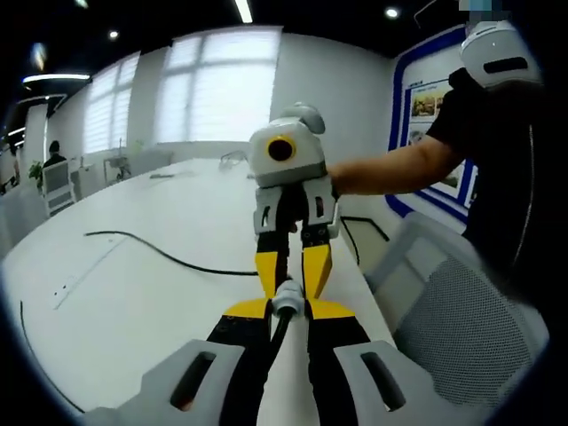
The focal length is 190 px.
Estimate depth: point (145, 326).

Maybe 17.5 centimetres.

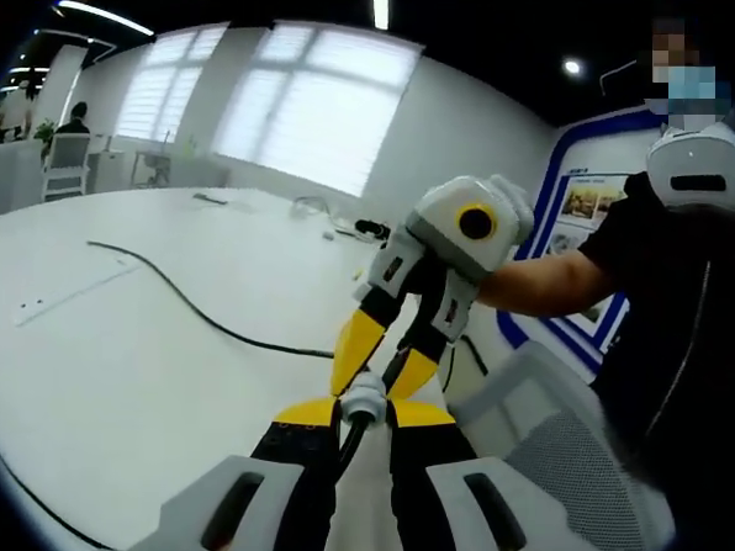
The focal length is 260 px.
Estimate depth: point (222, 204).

Maybe 104.5 centimetres.

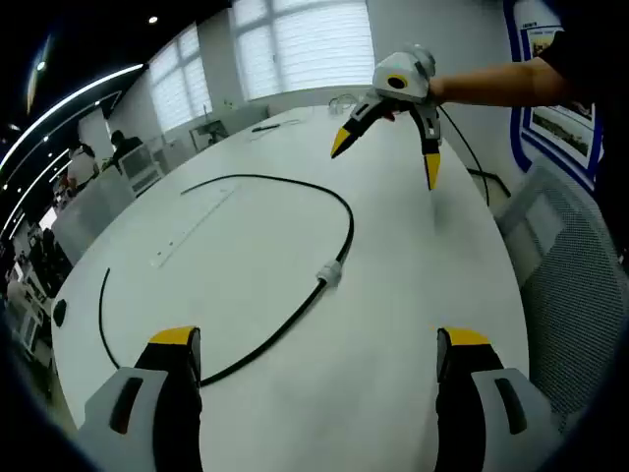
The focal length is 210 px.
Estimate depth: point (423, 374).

Maybe 14.7 centimetres.

